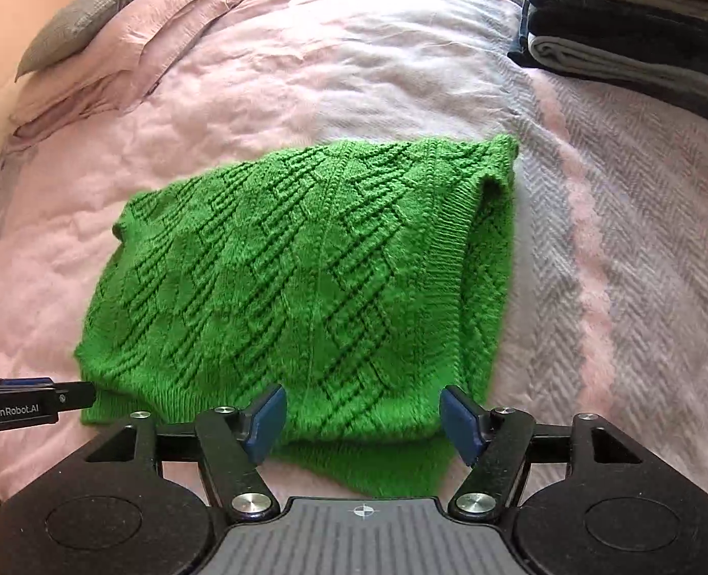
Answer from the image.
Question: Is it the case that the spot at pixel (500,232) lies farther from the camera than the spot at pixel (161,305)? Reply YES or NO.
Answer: NO

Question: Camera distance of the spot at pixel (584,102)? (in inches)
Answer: 13.0 inches

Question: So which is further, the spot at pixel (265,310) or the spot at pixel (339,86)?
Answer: the spot at pixel (339,86)

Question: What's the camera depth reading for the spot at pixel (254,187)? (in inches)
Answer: 12.6 inches

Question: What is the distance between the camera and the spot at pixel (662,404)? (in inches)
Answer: 7.5 inches

